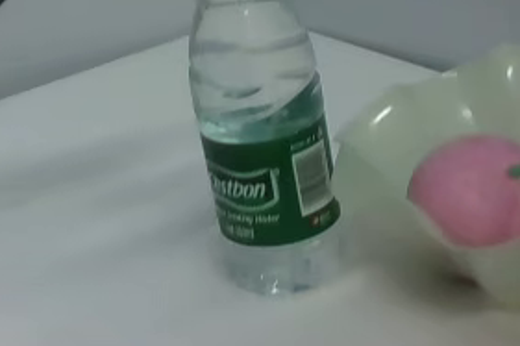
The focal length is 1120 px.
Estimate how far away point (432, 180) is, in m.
0.505
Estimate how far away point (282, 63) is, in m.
0.499
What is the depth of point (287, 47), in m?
0.499
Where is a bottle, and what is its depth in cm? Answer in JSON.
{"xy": [254, 73], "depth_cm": 49.9}
